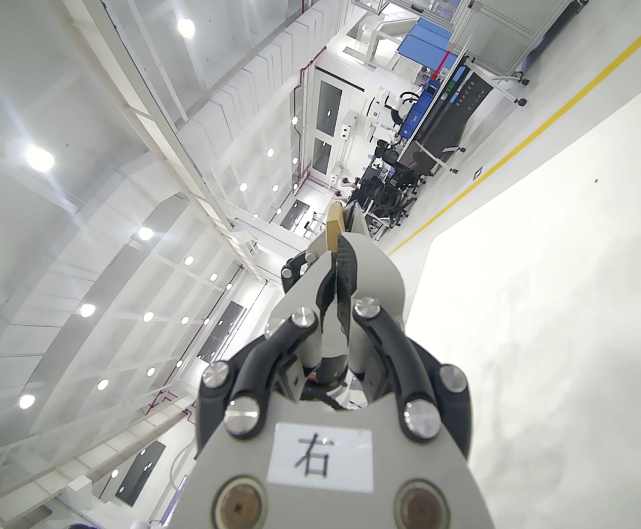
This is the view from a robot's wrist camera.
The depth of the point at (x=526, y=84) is 195 centimetres.
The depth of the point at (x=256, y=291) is 677 centimetres.
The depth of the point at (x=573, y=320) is 22 centimetres.
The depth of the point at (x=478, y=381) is 31 centimetres.
